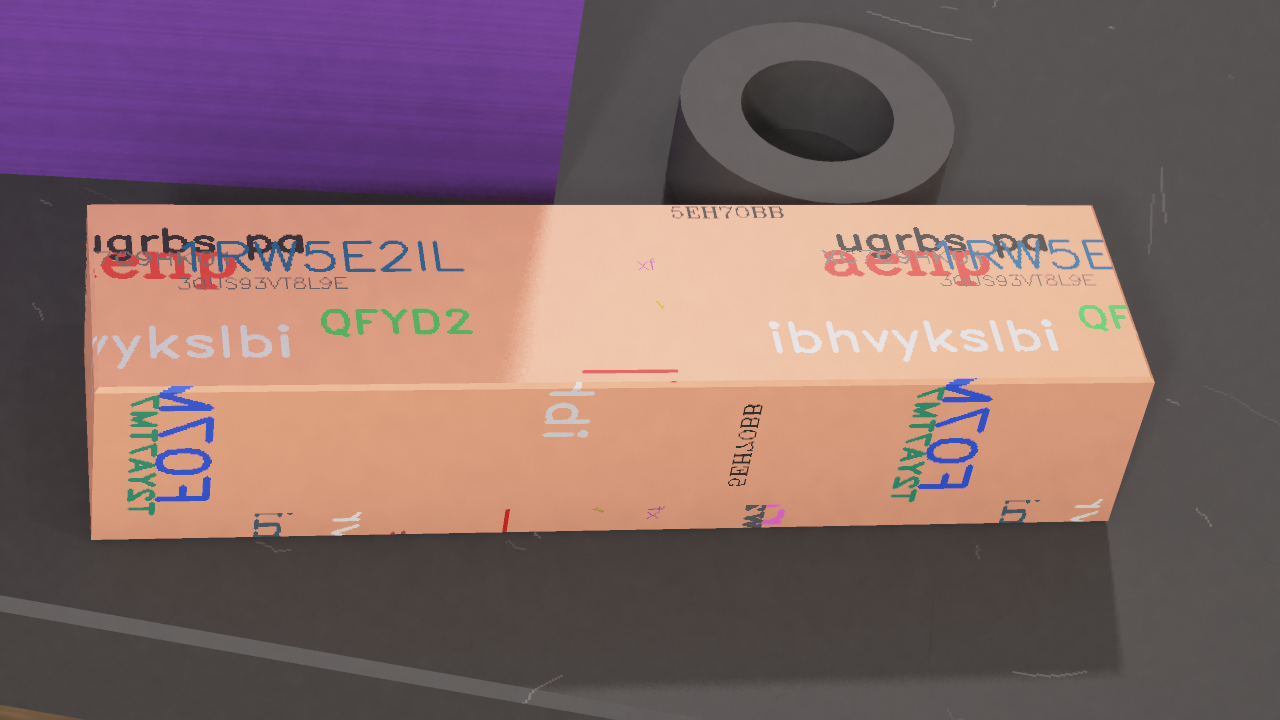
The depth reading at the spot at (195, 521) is 59.7 centimeters.
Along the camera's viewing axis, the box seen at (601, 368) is 59.0 centimeters out.
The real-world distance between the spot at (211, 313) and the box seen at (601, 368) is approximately 7.0 centimeters.
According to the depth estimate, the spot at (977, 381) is 60.0 centimeters from the camera.
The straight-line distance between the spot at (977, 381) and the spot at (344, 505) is 11.7 centimeters.
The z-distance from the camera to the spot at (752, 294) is 60.9 centimeters.
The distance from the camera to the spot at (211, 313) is 58.6 centimeters.
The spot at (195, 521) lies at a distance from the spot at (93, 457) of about 2.5 centimeters.
